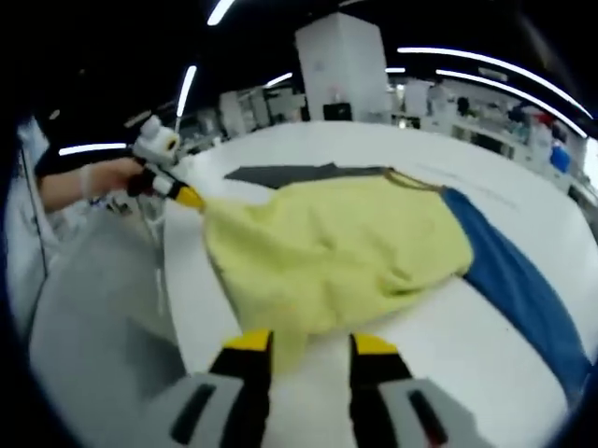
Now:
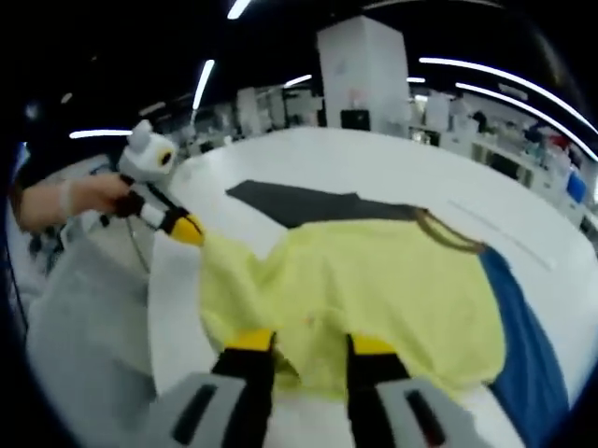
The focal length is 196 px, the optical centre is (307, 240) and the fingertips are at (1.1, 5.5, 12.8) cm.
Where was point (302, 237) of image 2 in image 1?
[287, 192]
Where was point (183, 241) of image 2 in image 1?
[188, 205]
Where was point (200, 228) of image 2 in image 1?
[202, 199]
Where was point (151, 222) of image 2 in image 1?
[161, 191]
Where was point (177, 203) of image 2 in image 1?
[181, 180]
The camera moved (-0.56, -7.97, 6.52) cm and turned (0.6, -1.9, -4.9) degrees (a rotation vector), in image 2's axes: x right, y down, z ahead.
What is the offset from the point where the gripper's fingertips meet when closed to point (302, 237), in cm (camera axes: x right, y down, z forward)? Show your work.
In image 1: (287, 192)
Lens distortion: small
Corrected for the turn = (287, 192) rotated by (-0.6, 1.9, 4.9) degrees = (298, 193)
Disparity in y = 193 - 237 = -44 px
Pixels from centre = 193 - 240 = -47 px
Depth = (focal length · move down - pixels from centre · move ahead) / disparity = (196 · (-7.97) - (-47) · 6.52) / (-44) = (-1562.12 - (-306.44)) / (-44) = -1255.68 / (-44) = 28.5 cm
Right of the camera = (x - centre x) · depth / focal length = (302 - 307) · 28.5 / 196 = -0.7 cm
Down from the camera = (y - centre y) · depth / focal length = (237 - 240) · 28.5 / 196 = -0.4 cm
Offset = (right, down, depth) - fingertips = (-0.7, -0.4, 28.5) - (1.1, 5.5, 12.8) = (-1.8, -5.9, 15.7) cm
If I closed now, would that point be between the fingertips? no
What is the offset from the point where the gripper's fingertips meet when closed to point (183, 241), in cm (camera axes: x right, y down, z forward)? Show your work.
In image 1: (188, 205)
Lens distortion: too large to triangulate
Depth ≈ 22.5 cm
Right of the camera ≈ -16.7 cm
Down from the camera ≈ 0.1 cm
Offset = (right, down, depth) - fingertips = (-16.7, 0.1, 22.5) - (1.1, 5.5, 12.8) = (-17.8, -5.4, 9.7) cm
If I closed now, would that point be between the fingertips? no
